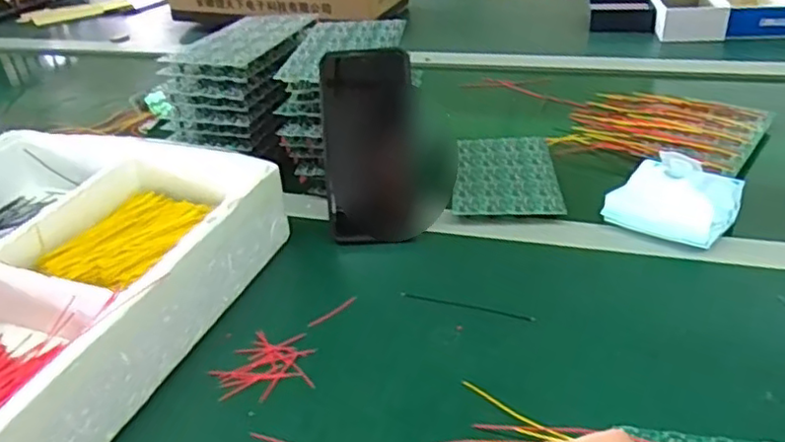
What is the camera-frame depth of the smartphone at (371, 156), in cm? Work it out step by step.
Opposite edges: (364, 49), (374, 242)
True span across the line of sight ≈ 17.3 cm
Apparent span = √((374 − 364)² + (242 − 49)²) = 193 px
Focal length ≈ 660 px
Distance = focal length × true span ÷ apparent span = 660 × 17.3 ÷ 193 = 59.2 cm
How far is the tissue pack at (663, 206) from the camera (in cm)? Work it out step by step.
Opposite edges: (607, 193), (728, 230)
True span across the line of sight ≈ 11.3 cm
Apparent span = √((728 − 607)² + (230 − 193)²) = 127 px
Distance = focal length × true span ÷ apparent span = 660 × 11.3 ÷ 127 = 58.7 cm
